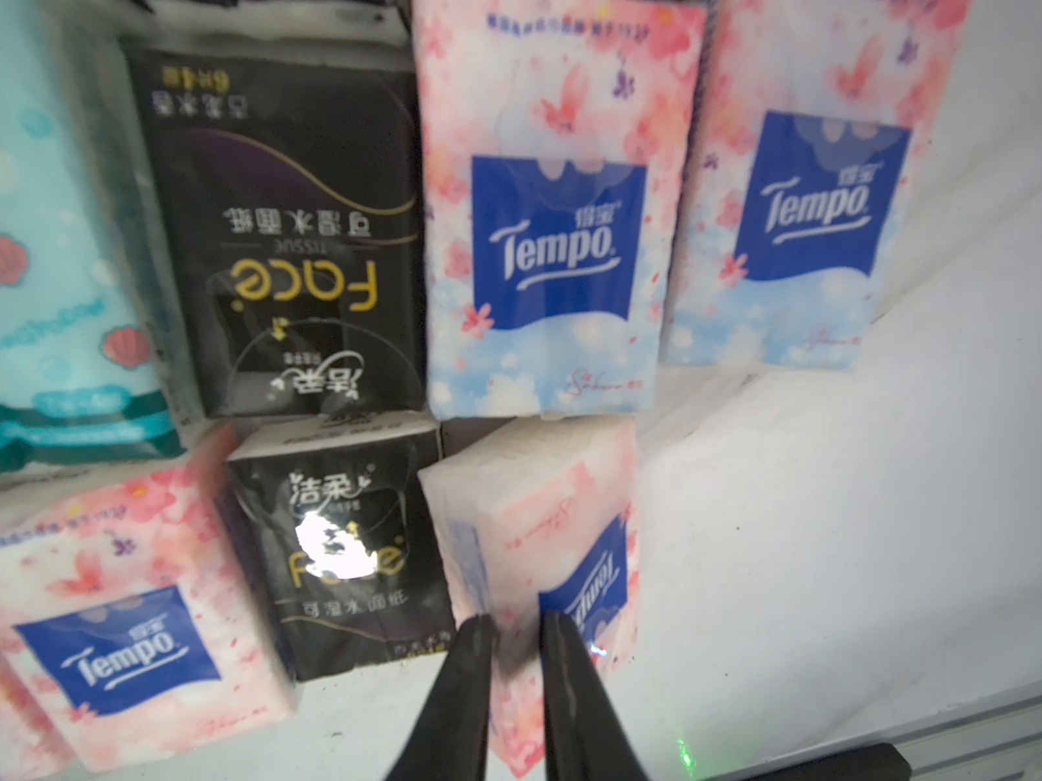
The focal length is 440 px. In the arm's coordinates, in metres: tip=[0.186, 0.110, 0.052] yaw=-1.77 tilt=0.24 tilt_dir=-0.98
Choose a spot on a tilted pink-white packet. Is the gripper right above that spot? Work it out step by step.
Tilted pink-white packet: pixel (540, 513)
Spot straight below the gripper: (521, 642)
Offset right in the picture ≈ 0.003 m
Offset up in the picture ≈ 0.028 m
Picture right, in the arm's axes = (cos(yaw), sin(yaw)) = (cos(-1.77), sin(-1.77)) = (-0.198, -0.980)
Picture up, in the arm's axes = (-sin(yaw), cos(yaw)) = (0.980, -0.198)
Move = offset right × picture right + offset up × picture up = 0.003 × (-0.198, -0.980) + 0.028 × (0.980, -0.198) = (0.027, -0.008) m
Goal = tip + move = (0.186, 0.110) + (0.027, -0.008) = (0.213, 0.102) m
Length of the move = √(0.027² + (-0.008)²) = 0.028 m
Lined up (within 0.02 m)? 0.028 ≥ 0.02, so no
